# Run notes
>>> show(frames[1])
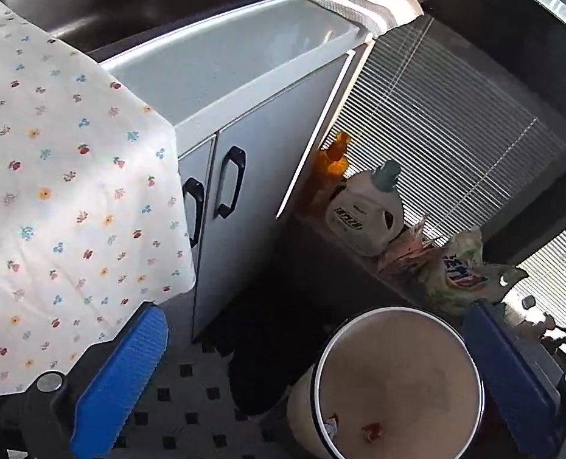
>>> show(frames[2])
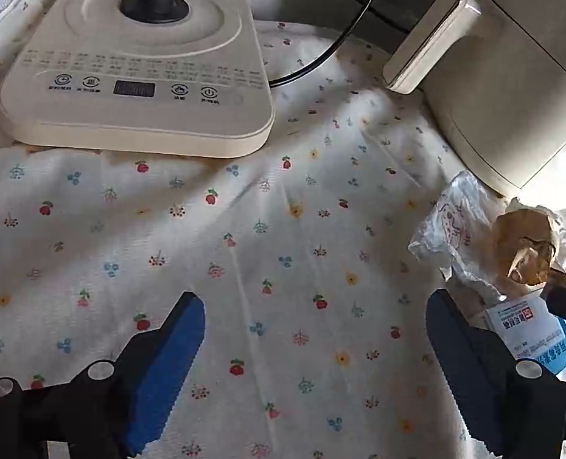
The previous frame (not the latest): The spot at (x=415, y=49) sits 60 cm from the camera.
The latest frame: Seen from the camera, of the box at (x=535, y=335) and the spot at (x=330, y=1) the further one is the spot at (x=330, y=1).
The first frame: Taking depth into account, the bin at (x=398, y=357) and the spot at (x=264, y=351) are 60 cm apart.
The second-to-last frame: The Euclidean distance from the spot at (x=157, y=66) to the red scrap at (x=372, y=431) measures 64 cm.
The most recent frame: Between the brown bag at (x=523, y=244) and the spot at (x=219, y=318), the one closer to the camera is the spot at (x=219, y=318).
